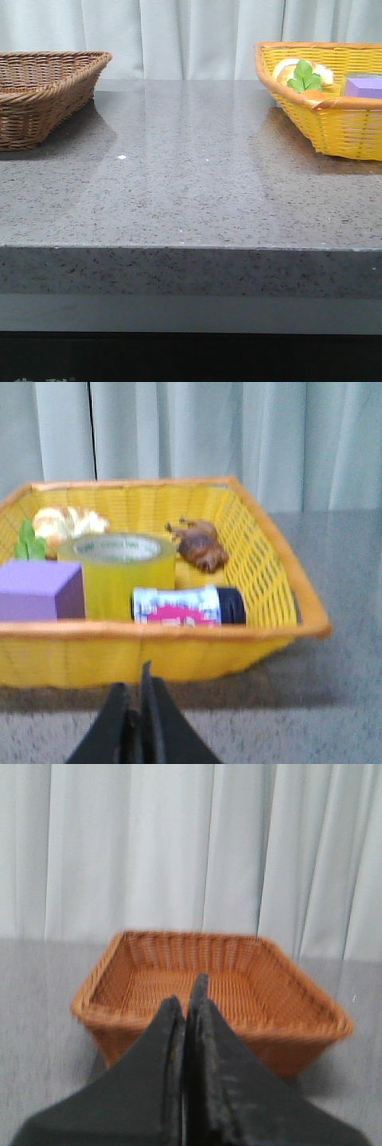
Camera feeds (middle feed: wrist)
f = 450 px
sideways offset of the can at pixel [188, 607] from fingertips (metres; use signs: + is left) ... -0.04
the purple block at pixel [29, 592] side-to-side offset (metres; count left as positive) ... +0.07
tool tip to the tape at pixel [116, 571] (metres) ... 0.26
